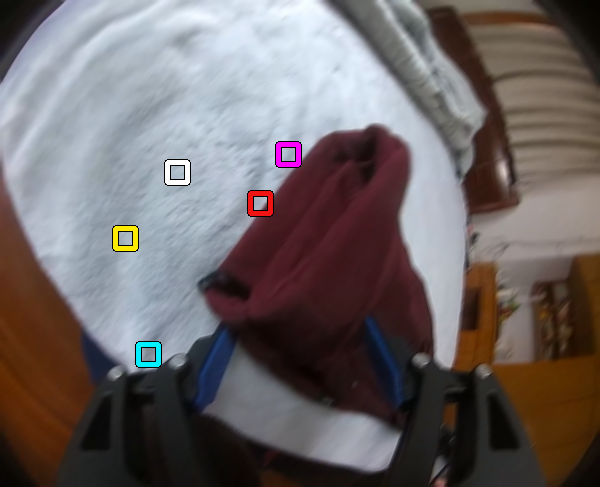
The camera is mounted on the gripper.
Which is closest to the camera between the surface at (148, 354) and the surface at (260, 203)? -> the surface at (148, 354)
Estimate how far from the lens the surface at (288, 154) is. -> That's 142 mm.
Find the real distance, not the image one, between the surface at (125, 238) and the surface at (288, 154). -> approx 110 mm
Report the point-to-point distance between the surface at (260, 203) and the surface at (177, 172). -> 51 mm
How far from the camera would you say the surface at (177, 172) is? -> Roughly 91 mm.
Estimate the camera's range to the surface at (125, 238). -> 79 mm or so.
